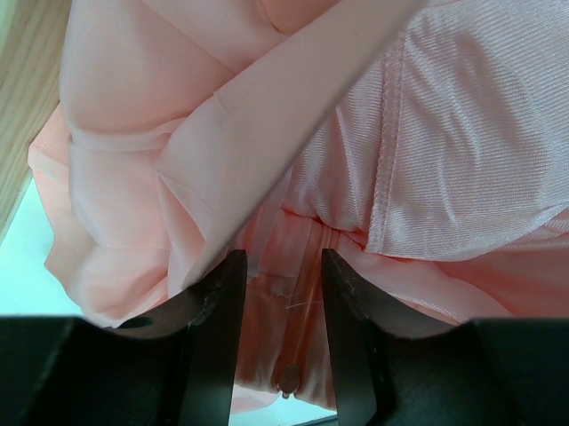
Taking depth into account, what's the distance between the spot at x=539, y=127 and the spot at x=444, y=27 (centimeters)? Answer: About 4.5cm
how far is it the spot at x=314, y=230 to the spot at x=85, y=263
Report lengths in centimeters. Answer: About 15.4cm
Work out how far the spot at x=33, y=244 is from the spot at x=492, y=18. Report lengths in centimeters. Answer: About 33.5cm
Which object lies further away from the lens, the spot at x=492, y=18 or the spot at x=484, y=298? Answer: The spot at x=484, y=298
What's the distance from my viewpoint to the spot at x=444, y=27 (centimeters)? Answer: About 10.9cm
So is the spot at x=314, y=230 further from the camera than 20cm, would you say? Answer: No
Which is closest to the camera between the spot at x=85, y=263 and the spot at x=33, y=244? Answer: The spot at x=85, y=263
